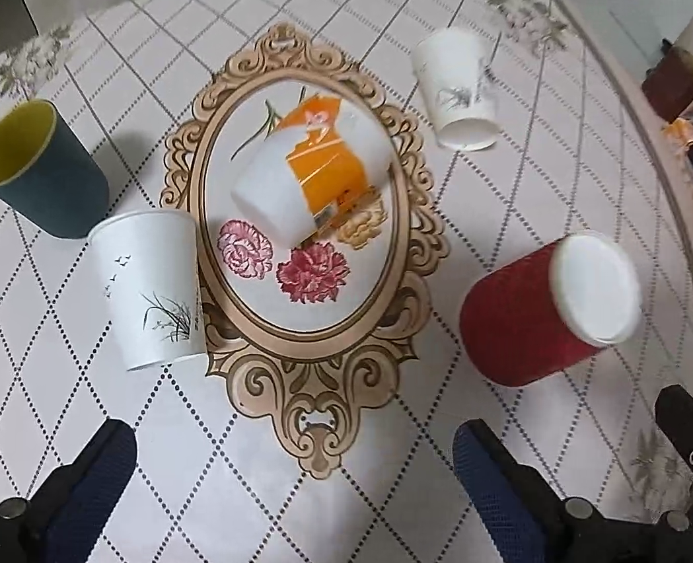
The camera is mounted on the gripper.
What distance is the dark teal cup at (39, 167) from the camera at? From the lens, the dark teal cup at (39, 167) is about 7.4 inches away.
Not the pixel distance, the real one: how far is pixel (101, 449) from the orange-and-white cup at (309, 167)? Pixel (101, 449) and the orange-and-white cup at (309, 167) sit about 7.5 inches from each other.
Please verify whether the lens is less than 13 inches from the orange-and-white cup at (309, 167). yes
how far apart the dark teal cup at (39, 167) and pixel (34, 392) In the real scene, the dark teal cup at (39, 167) and pixel (34, 392) are separated by 6.8 inches, point to point.
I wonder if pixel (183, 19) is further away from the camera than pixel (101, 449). yes
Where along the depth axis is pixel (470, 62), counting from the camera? Looking through the camera, pixel (470, 62) is about 11.1 inches away.
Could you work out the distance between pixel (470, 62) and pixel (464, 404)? The actual distance between pixel (470, 62) and pixel (464, 404) is close to 10.2 inches.
